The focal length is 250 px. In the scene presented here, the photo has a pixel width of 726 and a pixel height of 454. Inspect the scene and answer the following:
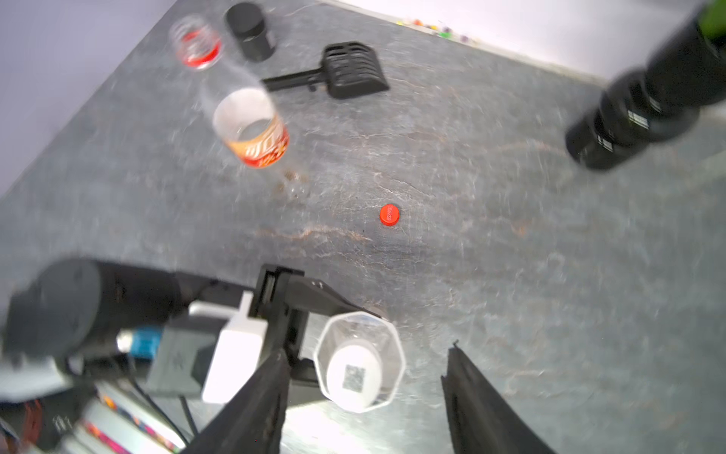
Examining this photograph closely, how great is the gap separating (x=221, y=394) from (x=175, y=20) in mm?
691

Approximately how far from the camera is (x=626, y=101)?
1.066ft

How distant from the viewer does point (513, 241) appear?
1.219 ft

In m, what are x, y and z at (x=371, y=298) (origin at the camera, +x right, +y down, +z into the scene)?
(0.009, 0.100, 0.351)

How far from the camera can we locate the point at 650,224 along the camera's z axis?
1.237ft

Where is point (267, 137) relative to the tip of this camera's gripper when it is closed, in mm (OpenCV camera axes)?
(-98, -128, 160)

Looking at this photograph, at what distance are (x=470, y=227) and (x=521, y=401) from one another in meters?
0.212

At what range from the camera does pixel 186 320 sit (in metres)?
0.131

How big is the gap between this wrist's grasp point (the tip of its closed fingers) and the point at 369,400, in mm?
53

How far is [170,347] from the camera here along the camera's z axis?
4.63 inches

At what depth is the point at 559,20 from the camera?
409 millimetres

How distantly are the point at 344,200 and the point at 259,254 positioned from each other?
145 millimetres

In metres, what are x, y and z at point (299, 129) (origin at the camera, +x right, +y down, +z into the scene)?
(-0.113, -0.146, 0.436)

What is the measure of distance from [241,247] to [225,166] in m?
0.134

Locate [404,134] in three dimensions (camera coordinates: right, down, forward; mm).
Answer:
(66, -136, 431)

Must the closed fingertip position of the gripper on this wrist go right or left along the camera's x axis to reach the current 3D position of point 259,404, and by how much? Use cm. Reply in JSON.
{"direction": "left", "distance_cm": 3.1}

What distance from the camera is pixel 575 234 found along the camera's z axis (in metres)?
0.374

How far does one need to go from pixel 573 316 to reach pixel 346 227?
328 mm

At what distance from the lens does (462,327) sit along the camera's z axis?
1.108 feet

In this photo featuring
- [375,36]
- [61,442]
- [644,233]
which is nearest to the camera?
[61,442]

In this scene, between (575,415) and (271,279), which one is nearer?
(271,279)

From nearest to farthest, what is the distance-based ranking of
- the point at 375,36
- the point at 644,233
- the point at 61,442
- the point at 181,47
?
the point at 181,47 → the point at 61,442 → the point at 644,233 → the point at 375,36

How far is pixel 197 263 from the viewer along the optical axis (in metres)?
0.370

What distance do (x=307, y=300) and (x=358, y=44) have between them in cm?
44.2

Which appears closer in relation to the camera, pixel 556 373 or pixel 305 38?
pixel 556 373

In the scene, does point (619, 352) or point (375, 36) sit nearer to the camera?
point (619, 352)

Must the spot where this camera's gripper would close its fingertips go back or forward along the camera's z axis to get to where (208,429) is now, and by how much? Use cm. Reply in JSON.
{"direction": "back", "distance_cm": 3.3}
